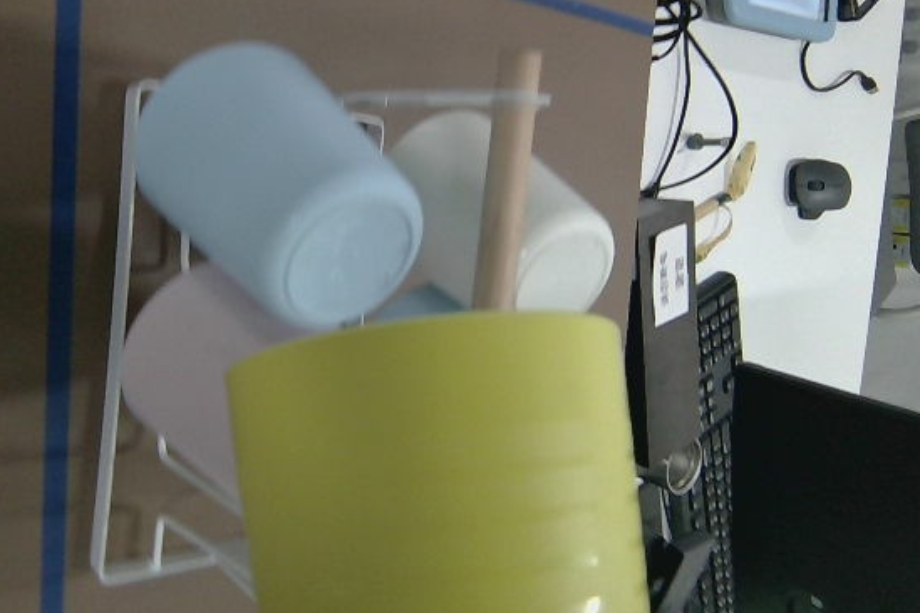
1. Would panning the wrist camera slightly right bring the cup nearer the image centre?
no
2. Which thirds line could the cup reach without crossing the centre of the frame: left or right?
left
